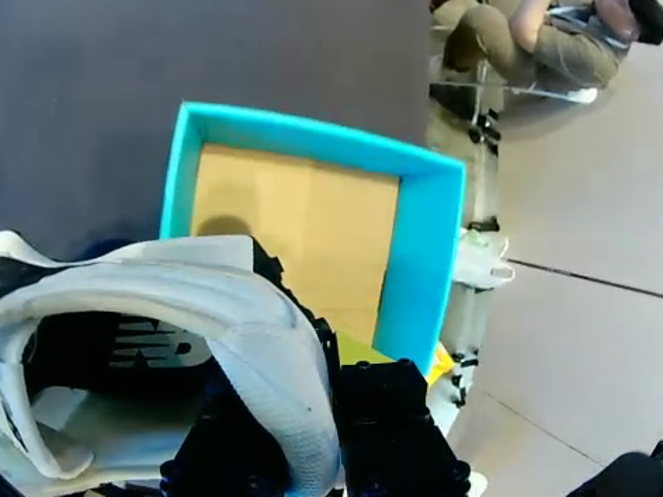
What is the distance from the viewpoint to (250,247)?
0.14 meters

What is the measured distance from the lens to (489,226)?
1.45m

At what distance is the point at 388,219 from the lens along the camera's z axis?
43.2 cm

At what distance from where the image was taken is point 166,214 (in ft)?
0.70

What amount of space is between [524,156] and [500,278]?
63.3cm

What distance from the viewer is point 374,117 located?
1.338 ft

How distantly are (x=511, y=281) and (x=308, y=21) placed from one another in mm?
1514

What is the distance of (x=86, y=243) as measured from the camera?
29.8 centimetres

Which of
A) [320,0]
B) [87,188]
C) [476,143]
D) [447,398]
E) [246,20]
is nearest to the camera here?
[87,188]

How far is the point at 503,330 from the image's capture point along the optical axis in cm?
140.9

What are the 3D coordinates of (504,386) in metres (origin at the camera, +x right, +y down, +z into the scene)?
(0.987, 0.803, 1.342)

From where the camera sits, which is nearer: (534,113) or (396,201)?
(396,201)

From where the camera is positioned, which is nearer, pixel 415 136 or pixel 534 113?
pixel 415 136

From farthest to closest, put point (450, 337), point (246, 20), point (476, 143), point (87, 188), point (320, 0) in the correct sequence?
point (450, 337) > point (476, 143) > point (320, 0) > point (246, 20) > point (87, 188)

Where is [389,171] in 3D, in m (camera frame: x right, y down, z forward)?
(0.082, -0.106, 0.400)

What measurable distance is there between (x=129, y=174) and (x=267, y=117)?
0.724ft

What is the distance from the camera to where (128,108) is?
0.950 feet

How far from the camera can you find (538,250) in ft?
3.90

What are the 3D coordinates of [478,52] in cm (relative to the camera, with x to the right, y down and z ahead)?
(53.3, -67.3, 78.0)

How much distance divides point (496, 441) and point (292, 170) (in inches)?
74.57

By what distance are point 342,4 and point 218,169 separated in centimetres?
33.6

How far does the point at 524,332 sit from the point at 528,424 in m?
0.54

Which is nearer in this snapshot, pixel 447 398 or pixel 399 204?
pixel 399 204
